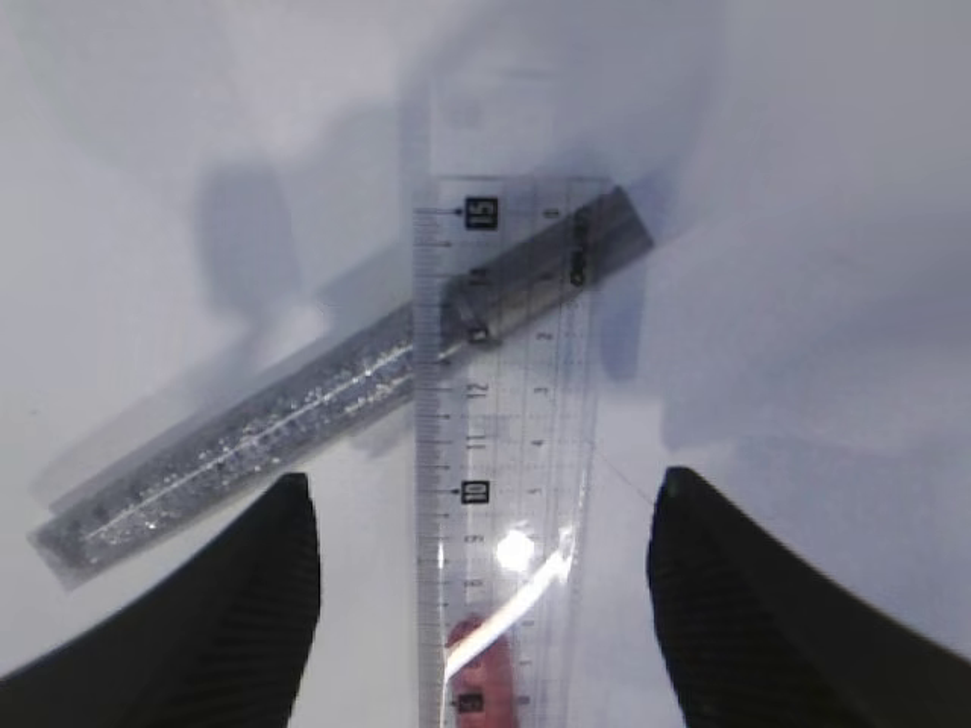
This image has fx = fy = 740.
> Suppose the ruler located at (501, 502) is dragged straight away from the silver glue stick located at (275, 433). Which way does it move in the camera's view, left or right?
Right
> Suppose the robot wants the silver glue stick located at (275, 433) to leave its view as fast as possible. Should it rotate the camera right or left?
Right
